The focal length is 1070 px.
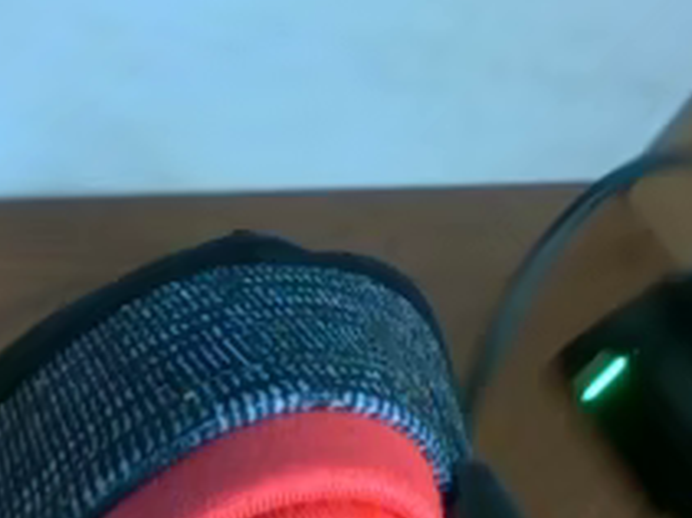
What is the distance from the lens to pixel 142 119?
0.67 metres

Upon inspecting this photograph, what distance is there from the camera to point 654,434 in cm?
30.9

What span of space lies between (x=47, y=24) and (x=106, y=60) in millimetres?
50

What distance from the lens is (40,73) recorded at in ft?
1.97

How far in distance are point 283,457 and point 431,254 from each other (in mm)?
766

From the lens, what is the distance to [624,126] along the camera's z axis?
1.01 metres

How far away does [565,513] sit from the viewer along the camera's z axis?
2.391ft

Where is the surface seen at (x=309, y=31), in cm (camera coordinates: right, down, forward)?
(-2.3, -14.9, 68.4)

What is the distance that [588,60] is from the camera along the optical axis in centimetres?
88.6

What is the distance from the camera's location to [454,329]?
805mm

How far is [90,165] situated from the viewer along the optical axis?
0.68m

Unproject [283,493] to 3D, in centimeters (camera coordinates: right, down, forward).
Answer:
(-0.5, 1.9, 9.0)

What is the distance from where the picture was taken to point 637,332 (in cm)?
31.2

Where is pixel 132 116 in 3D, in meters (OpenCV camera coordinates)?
(-0.132, -0.090, 0.665)
